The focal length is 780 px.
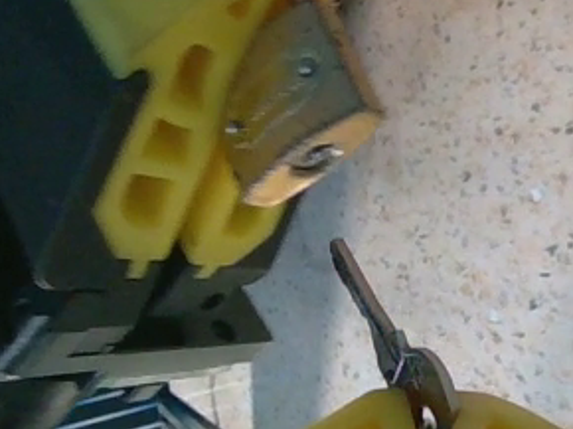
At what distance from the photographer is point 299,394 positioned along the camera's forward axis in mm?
370

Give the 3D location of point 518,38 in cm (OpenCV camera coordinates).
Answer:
(5.5, -4.1, 17.5)

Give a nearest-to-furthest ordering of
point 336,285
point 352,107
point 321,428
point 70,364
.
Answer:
point 321,428, point 352,107, point 70,364, point 336,285

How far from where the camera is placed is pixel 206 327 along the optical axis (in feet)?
0.601

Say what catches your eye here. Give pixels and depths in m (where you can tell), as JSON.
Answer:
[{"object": "key", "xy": [380, 319]}, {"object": "padlock", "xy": [295, 95], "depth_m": 0.134}]

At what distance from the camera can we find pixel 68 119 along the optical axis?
0.133 metres

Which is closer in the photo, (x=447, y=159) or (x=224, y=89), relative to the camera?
(x=224, y=89)

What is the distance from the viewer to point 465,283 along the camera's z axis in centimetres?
21.5

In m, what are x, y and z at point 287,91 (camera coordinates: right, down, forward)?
(0.000, -0.021, 0.135)

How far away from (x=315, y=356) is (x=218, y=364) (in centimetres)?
15.6

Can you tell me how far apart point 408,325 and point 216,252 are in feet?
0.365

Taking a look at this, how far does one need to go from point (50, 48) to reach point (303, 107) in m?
0.044

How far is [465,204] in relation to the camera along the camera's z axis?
0.209m

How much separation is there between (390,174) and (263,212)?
0.308ft

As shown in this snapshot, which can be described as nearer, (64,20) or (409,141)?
(64,20)

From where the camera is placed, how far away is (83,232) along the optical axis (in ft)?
0.445

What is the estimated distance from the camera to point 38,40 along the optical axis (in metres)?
0.140

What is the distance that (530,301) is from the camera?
0.188m
